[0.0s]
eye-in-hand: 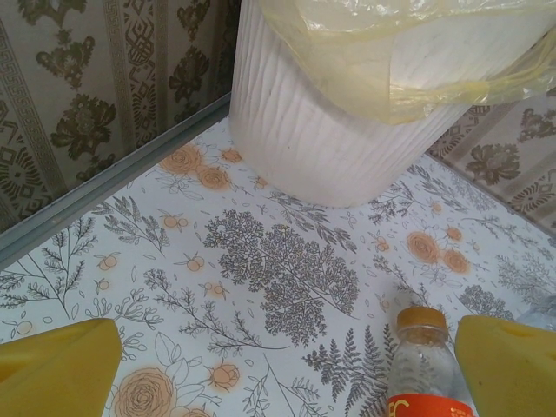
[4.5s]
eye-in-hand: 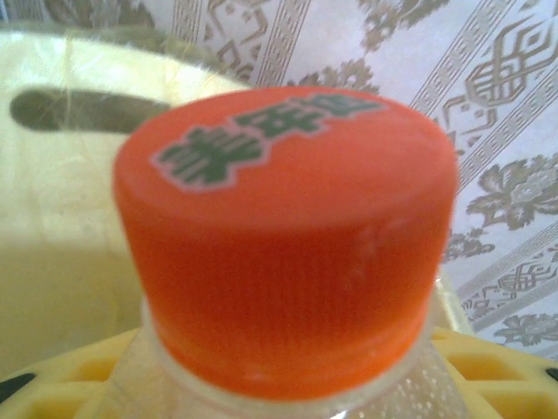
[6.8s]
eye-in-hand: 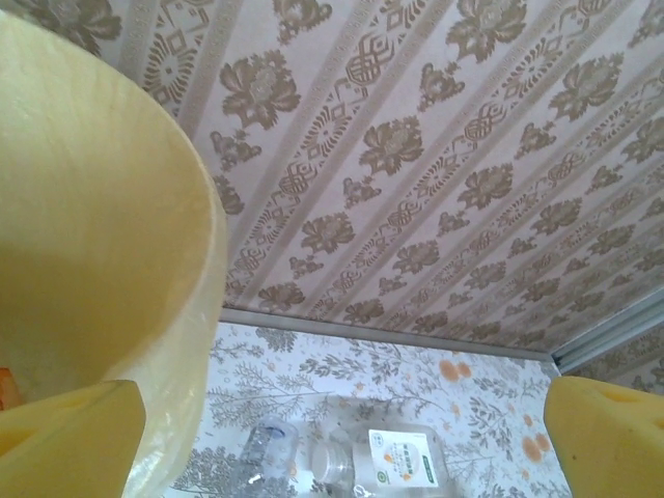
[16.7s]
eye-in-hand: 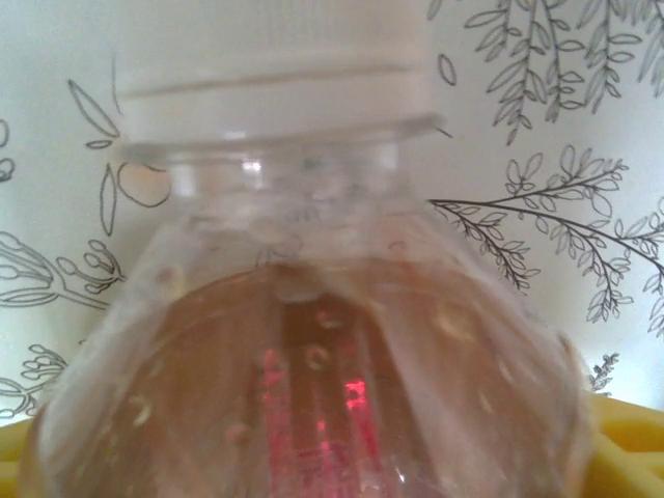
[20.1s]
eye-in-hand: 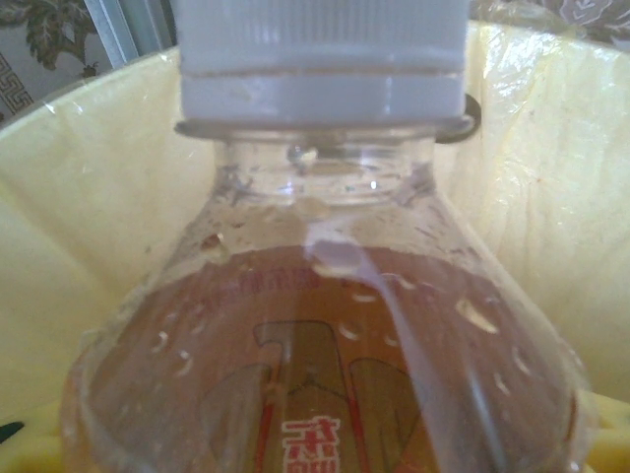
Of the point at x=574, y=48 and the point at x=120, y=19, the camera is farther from the point at x=120, y=19.
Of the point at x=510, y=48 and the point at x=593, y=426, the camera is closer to the point at x=593, y=426.
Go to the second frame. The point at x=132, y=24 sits 19 cm from the camera.
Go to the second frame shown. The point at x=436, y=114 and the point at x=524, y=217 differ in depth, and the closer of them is the point at x=436, y=114.
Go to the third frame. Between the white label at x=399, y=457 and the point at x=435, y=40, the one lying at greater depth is the white label at x=399, y=457.
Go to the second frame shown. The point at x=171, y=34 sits 19 cm from the camera.
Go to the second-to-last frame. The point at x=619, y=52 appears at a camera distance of 8 cm.
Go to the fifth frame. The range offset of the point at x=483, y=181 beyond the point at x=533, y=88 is 3 cm.
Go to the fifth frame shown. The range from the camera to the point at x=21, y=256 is 11 cm.
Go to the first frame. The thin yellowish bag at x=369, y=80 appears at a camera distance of 18 cm.
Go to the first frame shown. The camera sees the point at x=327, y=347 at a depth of 28 cm.
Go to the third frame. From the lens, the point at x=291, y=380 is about 52 cm away.
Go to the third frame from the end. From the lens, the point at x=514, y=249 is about 58 cm away.
